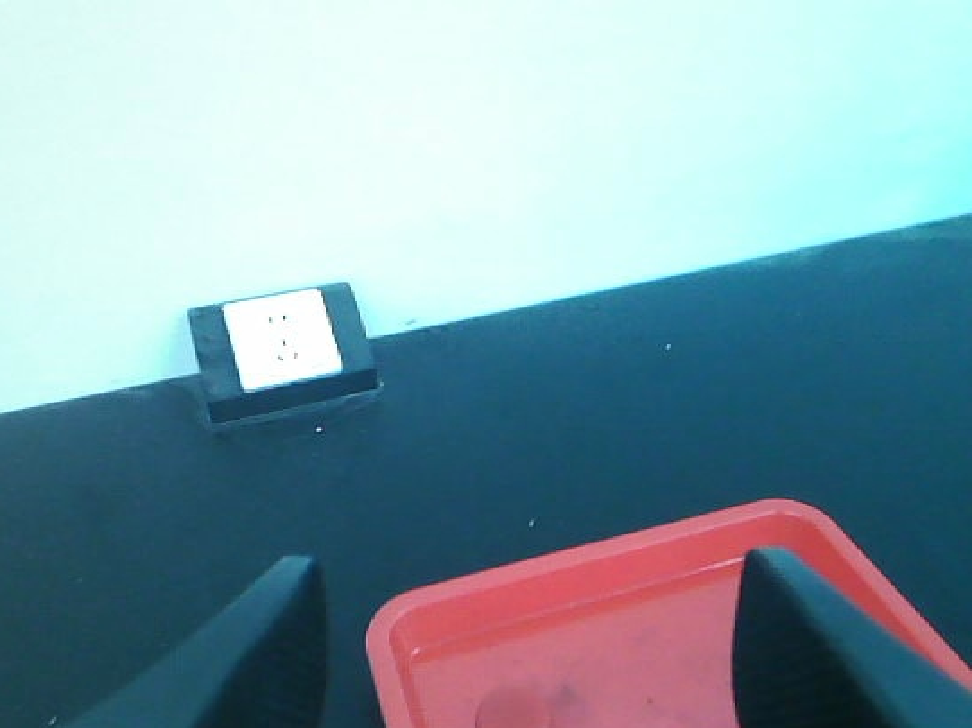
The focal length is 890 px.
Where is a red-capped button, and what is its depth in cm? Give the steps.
Position in the image: (513, 718)
Opposite edges: (476, 724), (549, 724)
Size in the image = 549 - 476 = 73 px
Physical size ≈ 3.6 cm
Distance from the camera = focal length × physical size / size in the image = 890 × 3.6 / 73 = 43.9 cm
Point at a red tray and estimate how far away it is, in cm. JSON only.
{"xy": [614, 626], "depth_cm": 58.7}
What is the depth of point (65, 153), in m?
0.698
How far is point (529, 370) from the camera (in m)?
0.847
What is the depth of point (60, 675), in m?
0.563
